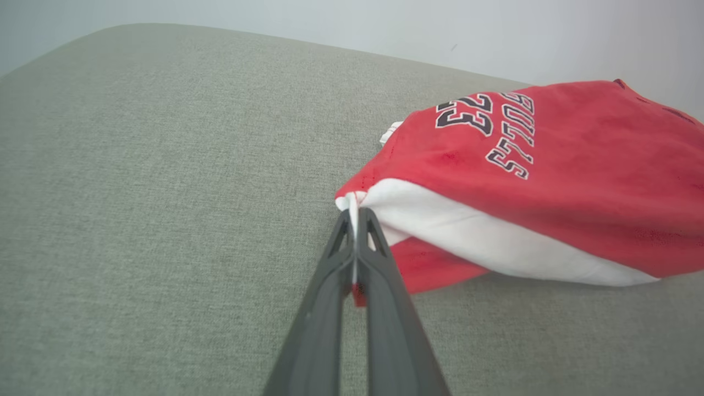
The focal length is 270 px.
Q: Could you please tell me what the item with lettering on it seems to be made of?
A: Soft fabric
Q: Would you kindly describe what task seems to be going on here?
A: A gripper seems to be grasping a red and white garment, perhaps to fold or move it.
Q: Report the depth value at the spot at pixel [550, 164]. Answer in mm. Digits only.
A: 157
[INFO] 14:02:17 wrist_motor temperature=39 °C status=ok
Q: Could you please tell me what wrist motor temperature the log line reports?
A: The log line reports a wrist motor temperature of 39 °C.
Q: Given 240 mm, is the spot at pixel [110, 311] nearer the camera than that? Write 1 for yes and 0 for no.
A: 1
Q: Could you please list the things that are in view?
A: Red and white garment, dark gripper jaws, grey surface, pale background
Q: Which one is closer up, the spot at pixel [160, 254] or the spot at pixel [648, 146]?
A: spot at pixel [160, 254]
